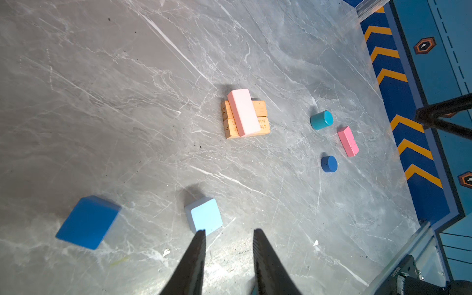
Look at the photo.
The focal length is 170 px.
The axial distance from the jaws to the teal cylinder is 242 mm.
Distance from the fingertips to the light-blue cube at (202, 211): 89 mm.
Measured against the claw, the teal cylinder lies right.
